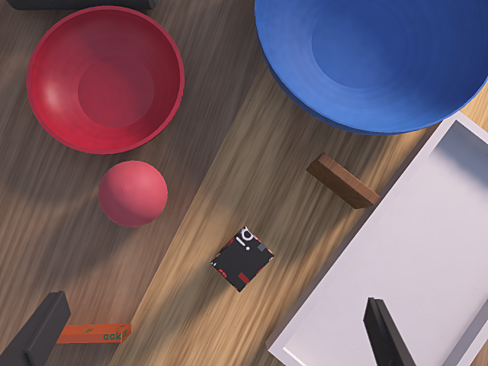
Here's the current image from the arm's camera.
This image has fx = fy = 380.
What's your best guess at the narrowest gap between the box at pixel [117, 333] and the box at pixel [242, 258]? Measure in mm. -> 92
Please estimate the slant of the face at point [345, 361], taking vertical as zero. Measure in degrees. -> 90
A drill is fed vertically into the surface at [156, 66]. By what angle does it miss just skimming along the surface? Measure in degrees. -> 59
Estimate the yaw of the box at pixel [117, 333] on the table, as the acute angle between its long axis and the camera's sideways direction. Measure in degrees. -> 0
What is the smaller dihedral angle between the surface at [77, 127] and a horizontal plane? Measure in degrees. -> 35
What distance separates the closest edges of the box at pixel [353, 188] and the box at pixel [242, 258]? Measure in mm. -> 82
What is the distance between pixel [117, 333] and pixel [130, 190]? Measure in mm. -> 116
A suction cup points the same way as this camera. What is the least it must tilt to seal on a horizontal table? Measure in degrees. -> 8
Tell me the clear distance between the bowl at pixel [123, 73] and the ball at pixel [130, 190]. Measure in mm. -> 8
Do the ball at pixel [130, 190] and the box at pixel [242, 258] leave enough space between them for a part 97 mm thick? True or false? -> false
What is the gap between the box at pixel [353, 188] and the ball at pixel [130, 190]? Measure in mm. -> 128
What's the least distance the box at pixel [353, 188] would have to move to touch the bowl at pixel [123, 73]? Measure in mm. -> 127
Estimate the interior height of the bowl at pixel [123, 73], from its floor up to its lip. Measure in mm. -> 30
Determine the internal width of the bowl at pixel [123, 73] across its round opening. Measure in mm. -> 128
